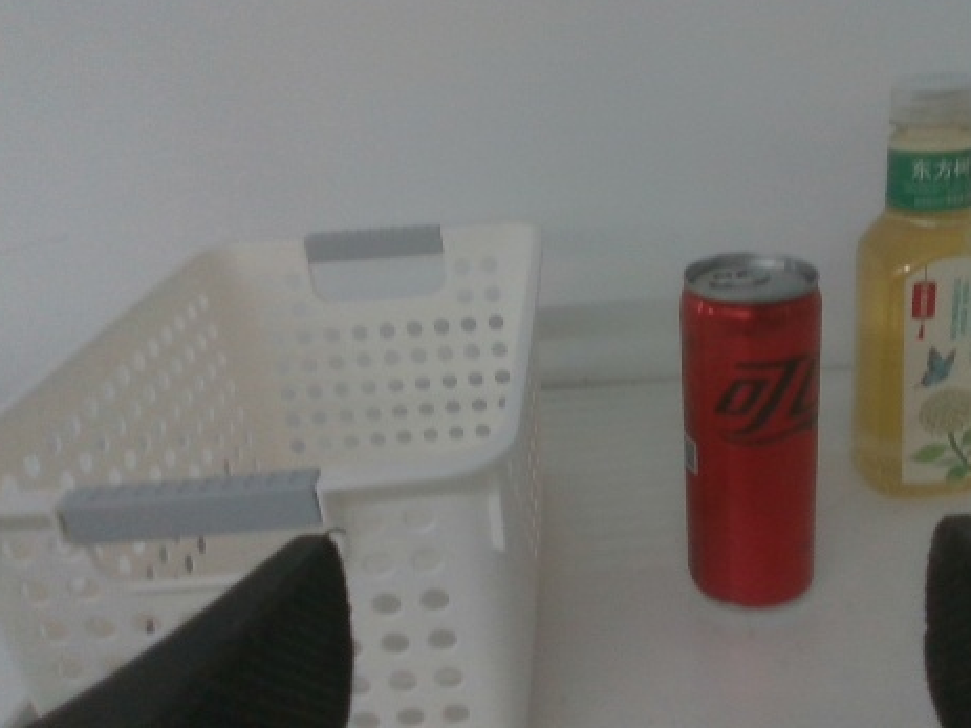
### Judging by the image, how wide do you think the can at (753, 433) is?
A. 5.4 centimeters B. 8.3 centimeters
A

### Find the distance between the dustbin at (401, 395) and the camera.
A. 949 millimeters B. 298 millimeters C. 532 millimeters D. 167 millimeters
C

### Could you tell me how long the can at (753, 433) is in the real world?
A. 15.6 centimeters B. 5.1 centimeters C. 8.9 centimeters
A

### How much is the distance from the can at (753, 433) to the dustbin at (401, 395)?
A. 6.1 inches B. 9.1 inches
B

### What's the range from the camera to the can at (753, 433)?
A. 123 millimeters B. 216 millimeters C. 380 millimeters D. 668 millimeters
C

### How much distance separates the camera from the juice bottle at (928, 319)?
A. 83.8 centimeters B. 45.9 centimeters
B

